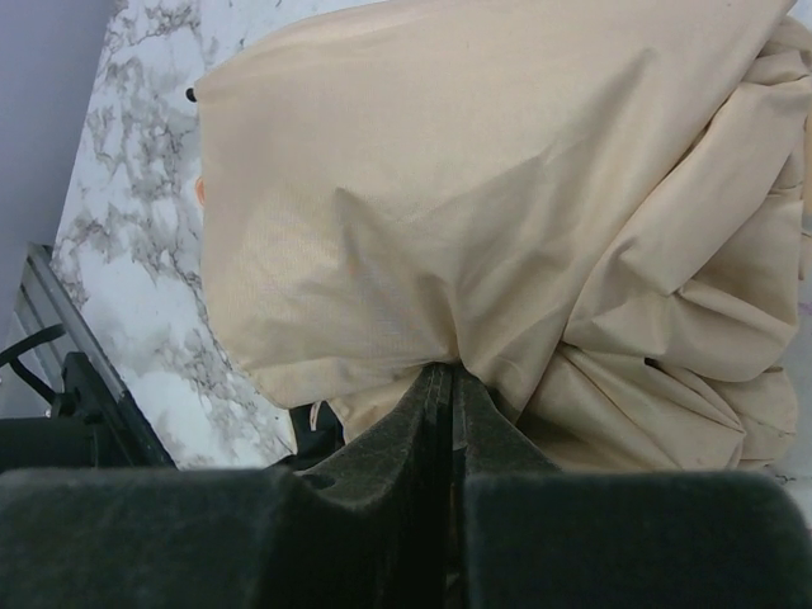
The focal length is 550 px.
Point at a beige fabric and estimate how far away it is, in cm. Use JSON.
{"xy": [505, 170], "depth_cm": 9.3}
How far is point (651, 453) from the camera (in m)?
0.10
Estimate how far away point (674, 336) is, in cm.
9.1
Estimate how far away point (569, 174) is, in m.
0.09
